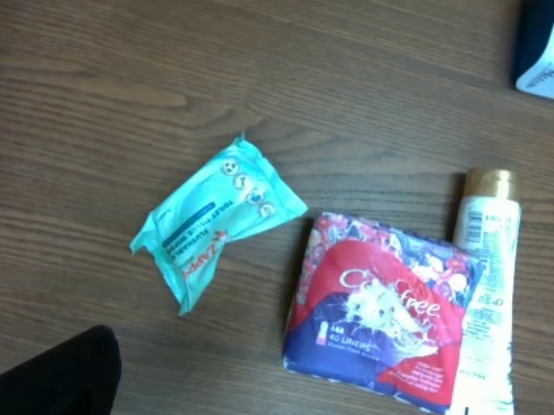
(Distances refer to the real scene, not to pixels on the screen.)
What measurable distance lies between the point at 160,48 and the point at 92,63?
0.183 ft

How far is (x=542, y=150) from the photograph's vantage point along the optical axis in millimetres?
376

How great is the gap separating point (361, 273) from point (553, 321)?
0.703 ft

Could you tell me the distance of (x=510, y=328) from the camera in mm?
313

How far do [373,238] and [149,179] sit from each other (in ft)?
0.62

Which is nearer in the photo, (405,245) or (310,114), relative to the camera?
(405,245)

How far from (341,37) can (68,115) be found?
240mm

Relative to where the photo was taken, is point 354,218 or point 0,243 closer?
point 354,218

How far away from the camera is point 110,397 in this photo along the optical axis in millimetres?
97

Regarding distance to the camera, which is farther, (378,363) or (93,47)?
(93,47)

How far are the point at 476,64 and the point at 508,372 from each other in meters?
0.28

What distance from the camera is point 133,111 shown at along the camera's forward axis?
0.37 meters

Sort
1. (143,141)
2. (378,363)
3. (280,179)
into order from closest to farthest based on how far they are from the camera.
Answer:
1. (378,363)
2. (280,179)
3. (143,141)

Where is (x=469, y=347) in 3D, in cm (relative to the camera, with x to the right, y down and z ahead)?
(15.2, 11.1, 31.8)

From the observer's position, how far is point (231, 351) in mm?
355

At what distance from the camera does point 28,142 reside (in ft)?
1.19

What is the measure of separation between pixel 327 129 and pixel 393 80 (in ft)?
0.26

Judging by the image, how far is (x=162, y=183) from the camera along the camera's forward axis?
1.195ft

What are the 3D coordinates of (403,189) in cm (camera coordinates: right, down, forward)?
(11.3, -1.6, 36.9)

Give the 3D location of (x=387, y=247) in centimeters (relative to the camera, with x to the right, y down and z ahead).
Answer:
(8.1, 2.9, 30.3)

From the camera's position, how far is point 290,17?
1.243 feet

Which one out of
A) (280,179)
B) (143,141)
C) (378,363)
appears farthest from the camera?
(143,141)

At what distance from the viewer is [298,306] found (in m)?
0.31
